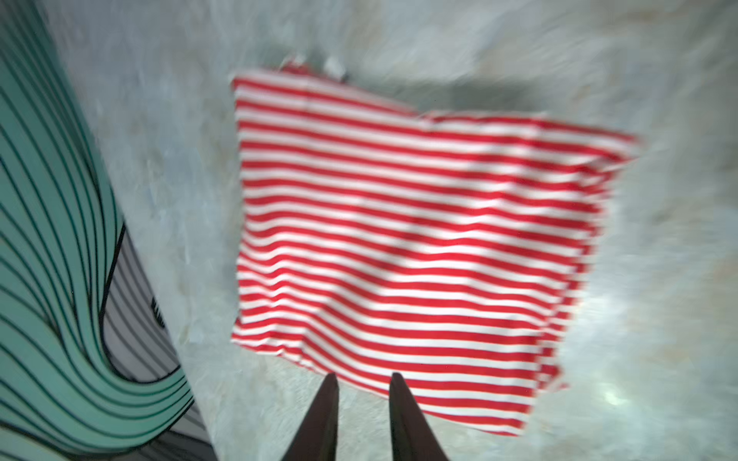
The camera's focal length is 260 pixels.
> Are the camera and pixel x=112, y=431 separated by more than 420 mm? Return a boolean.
false
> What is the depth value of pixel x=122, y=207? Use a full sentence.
Along the camera's viewing axis, pixel x=122, y=207 is 207 mm out.
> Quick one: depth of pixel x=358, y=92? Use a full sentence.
The distance from the camera to pixel x=358, y=92 is 160 mm.
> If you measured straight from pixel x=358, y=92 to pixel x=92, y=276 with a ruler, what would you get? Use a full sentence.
In the real scene, pixel x=358, y=92 and pixel x=92, y=276 are separated by 261 mm, point to point.
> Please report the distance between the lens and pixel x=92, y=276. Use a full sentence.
The camera is separated from pixel x=92, y=276 by 217 mm.
